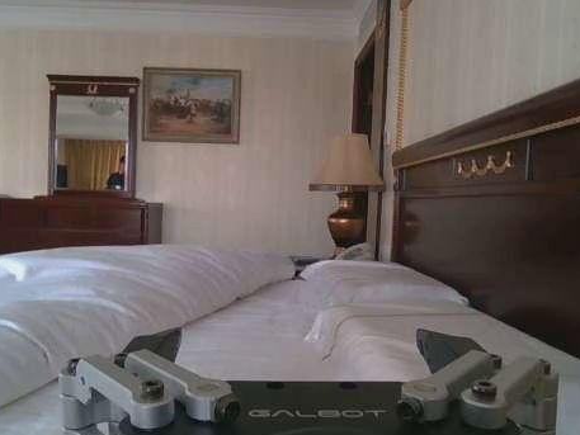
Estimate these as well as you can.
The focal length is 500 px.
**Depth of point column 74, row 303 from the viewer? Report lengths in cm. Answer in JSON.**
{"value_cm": 98.8}

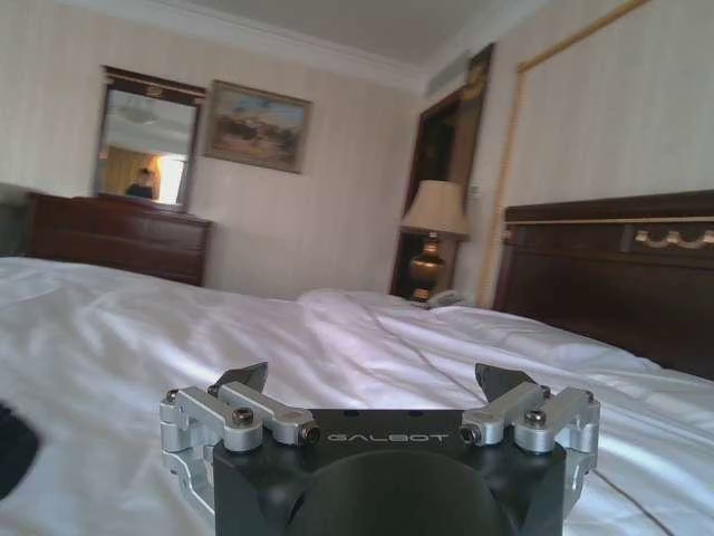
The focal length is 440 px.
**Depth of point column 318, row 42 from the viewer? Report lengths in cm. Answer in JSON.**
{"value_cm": 357.0}

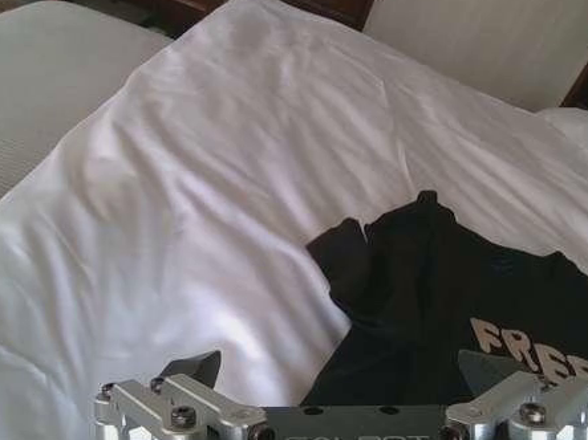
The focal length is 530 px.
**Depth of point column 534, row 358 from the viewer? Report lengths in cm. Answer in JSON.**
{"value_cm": 49.1}

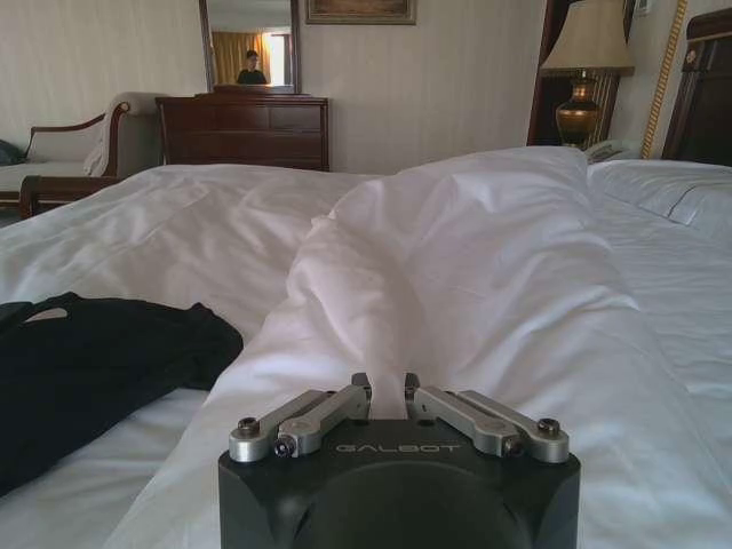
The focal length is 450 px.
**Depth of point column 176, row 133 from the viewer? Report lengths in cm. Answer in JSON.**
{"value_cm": 306.4}

